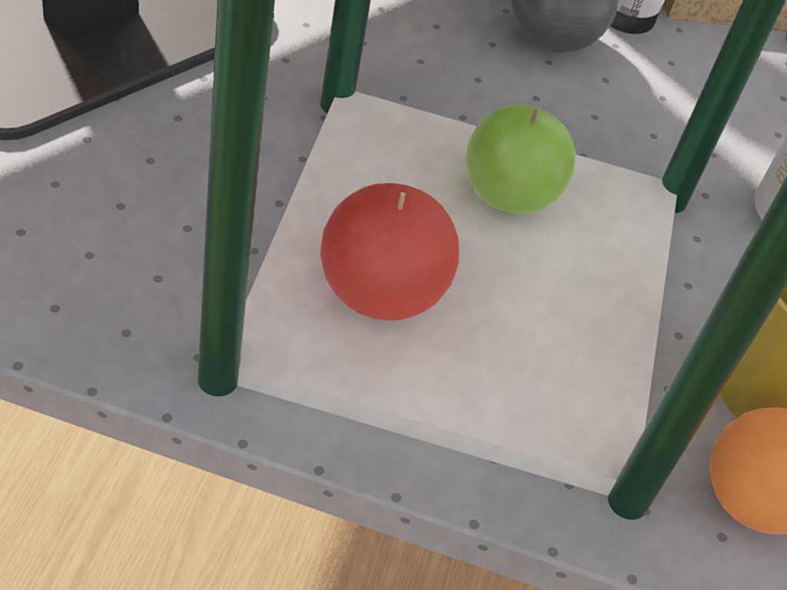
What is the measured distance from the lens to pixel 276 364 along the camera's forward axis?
0.636 m

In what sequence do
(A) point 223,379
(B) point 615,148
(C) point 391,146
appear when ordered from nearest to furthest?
(A) point 223,379 < (C) point 391,146 < (B) point 615,148

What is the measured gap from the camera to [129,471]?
1421mm

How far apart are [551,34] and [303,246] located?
0.251m

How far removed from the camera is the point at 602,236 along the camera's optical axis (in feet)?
2.397

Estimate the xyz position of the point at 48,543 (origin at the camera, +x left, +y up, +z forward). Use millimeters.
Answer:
(377, -272, 1350)

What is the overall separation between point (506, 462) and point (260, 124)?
0.770ft

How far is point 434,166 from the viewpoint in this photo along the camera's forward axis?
74.7cm

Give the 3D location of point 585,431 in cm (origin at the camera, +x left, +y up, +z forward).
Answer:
(-9.9, -7.1, 63.9)

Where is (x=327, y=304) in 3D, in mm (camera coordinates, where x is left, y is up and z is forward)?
(36, -5, 667)

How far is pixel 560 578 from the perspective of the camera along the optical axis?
24.20 inches

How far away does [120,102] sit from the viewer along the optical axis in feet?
2.502

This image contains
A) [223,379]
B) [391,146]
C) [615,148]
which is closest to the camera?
[223,379]

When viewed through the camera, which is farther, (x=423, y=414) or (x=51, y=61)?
(x=51, y=61)

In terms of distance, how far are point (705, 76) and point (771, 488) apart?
14.57 inches

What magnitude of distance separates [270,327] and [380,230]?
83 millimetres

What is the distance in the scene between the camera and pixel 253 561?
1.373 m

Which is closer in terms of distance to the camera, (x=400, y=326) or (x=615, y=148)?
(x=400, y=326)

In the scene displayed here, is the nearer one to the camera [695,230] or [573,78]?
[695,230]

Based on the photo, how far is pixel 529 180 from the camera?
2.265ft

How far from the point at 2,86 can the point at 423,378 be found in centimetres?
31.8

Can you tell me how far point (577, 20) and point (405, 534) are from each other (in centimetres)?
37.2

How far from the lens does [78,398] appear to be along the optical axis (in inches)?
24.63
